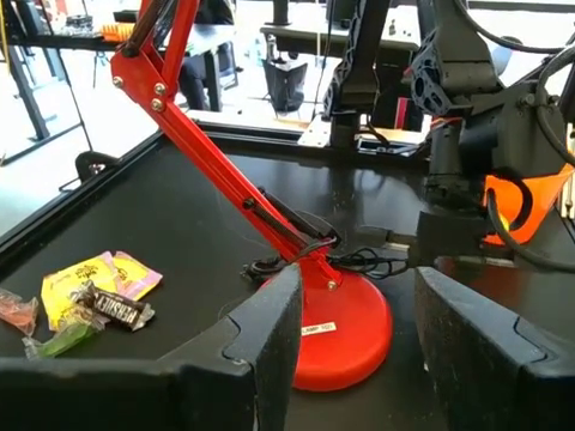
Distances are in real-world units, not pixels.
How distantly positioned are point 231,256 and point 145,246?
0.118 m

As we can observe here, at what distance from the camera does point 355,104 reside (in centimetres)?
66.1

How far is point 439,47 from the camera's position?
1.167 feet

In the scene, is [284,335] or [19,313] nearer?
[284,335]

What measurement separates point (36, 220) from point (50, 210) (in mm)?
26

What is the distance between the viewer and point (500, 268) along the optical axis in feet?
1.548

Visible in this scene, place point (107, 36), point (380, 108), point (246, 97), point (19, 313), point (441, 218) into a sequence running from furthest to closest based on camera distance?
point (246, 97) > point (107, 36) > point (380, 108) > point (19, 313) > point (441, 218)

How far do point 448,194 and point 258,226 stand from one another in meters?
0.172

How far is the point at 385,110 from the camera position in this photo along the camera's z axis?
1080mm

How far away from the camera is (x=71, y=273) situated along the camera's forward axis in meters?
0.454

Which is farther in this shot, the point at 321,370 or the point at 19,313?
the point at 19,313

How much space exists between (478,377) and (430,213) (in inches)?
11.06

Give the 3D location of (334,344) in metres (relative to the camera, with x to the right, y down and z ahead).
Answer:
(0.044, 0.119, 0.355)

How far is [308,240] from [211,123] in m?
0.563

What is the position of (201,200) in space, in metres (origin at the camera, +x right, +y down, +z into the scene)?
(-0.132, -0.023, 0.612)

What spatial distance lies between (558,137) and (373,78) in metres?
0.384

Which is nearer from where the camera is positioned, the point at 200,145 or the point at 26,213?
the point at 200,145

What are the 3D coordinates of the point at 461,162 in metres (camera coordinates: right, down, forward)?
(0.156, -0.048, 0.338)

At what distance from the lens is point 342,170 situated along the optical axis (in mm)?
691

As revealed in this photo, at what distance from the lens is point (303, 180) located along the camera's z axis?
0.664 metres

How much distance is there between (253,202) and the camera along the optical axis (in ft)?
1.091

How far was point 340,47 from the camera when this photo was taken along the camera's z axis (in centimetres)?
103.5

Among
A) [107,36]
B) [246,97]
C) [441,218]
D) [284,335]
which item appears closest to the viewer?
[284,335]
